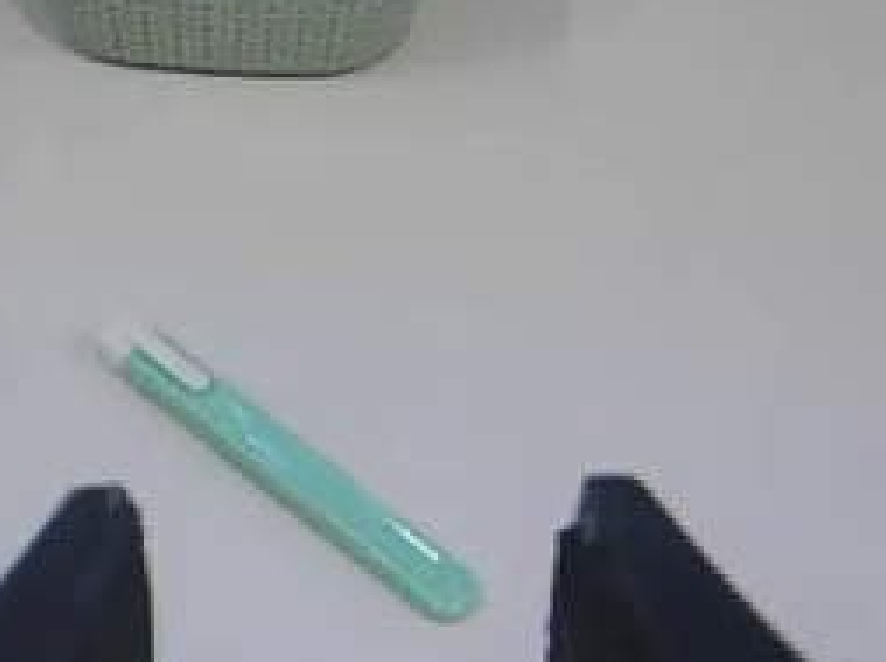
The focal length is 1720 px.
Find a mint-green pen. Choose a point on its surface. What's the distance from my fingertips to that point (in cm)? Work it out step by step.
Where the fingertips would meet: at (342, 532), depth: about 12.1 cm
Mint-green pen: at (162, 376), depth: about 46.8 cm
Forward = object depth - fingertip depth = 46.8 - 12.1 = 34.7 cm
Right of the fingertips: about -5.2 cm
Down from the fingertips: about 3.0 cm
Distance = sqrt(forward^2 + right^2 + down^2) = sqrt(34.7^2 + (-5.2)^2 + 3.0^2) = 35.2 cm
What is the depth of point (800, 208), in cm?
55.4
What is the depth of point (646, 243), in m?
0.54
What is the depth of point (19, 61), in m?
0.58
